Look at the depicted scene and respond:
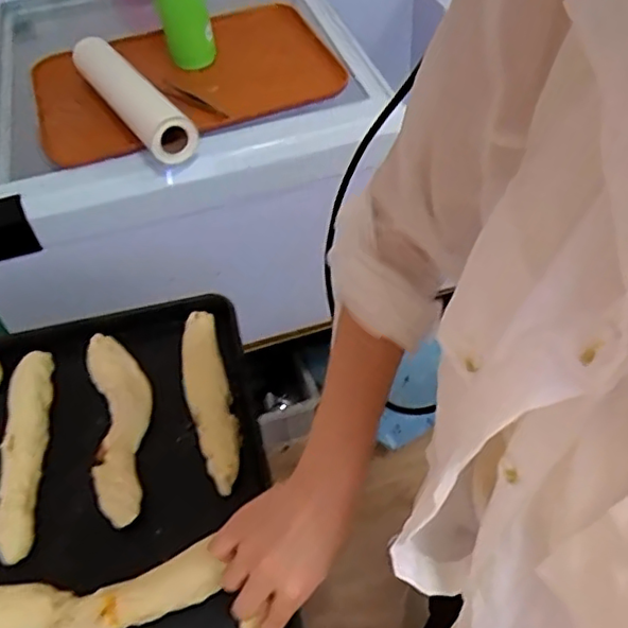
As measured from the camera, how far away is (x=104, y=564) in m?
0.567

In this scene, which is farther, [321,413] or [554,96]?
[321,413]

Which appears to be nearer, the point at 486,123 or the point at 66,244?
the point at 486,123

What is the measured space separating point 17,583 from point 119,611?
9.9cm

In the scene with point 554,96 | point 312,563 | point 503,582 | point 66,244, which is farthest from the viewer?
point 66,244

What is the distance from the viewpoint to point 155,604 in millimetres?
536

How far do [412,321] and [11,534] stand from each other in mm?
415

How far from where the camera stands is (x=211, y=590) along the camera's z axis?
54.4 centimetres

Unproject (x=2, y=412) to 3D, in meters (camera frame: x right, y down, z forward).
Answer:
(-0.336, 0.106, 0.689)

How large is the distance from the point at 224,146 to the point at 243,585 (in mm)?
575

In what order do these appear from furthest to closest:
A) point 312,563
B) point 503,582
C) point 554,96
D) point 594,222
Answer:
point 312,563 → point 503,582 → point 554,96 → point 594,222

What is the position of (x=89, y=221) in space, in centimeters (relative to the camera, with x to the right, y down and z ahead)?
(-29.2, -12.1, 82.9)

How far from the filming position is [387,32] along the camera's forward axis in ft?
4.765

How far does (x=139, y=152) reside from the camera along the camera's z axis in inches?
33.21

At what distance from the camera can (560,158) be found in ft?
0.790

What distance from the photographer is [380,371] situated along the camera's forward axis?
0.458m

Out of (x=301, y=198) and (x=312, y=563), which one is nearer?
(x=312, y=563)

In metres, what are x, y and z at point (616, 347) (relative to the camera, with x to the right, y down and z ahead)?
(0.098, 0.011, 0.206)

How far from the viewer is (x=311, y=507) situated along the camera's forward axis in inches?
17.16

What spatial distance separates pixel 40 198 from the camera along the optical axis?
800mm

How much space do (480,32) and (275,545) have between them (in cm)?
33.2

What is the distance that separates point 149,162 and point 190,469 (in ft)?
1.411

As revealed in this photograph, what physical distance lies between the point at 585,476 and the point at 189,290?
2.613 feet
